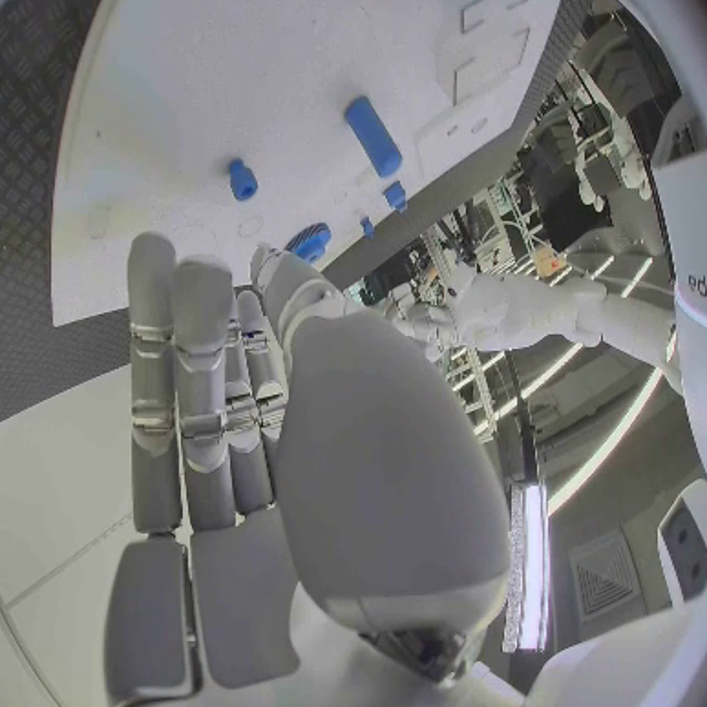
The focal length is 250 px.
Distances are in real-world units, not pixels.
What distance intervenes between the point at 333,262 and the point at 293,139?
31.2cm

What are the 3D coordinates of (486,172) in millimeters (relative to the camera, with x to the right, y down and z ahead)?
(283, -292, 424)

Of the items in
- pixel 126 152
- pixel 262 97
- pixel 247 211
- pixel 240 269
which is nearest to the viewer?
pixel 126 152

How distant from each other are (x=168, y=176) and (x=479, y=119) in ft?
0.931

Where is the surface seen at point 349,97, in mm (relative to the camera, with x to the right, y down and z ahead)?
(2, -112, 108)

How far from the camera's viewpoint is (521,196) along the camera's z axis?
2183 millimetres

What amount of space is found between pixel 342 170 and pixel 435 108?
0.089 metres

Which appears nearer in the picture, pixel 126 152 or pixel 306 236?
pixel 126 152

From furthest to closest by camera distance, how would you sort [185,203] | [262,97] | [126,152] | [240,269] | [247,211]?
[240,269] → [247,211] → [185,203] → [262,97] → [126,152]

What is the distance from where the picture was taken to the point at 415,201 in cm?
37.1

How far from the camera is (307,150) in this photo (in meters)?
0.130

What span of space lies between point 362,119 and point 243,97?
6.4 cm

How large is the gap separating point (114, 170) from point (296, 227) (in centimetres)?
17.4

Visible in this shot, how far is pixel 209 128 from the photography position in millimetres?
77

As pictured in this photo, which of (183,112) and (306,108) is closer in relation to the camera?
(183,112)

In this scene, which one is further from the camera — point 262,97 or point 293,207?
point 293,207

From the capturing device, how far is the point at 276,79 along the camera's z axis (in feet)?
0.249

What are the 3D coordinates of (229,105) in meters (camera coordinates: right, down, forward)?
(-0.048, -0.083, 0.073)

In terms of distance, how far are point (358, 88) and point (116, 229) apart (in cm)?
14.5

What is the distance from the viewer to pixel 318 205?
0.207 metres

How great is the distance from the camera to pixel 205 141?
0.266 ft

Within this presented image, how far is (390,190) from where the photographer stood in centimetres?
24.4

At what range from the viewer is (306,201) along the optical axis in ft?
0.613
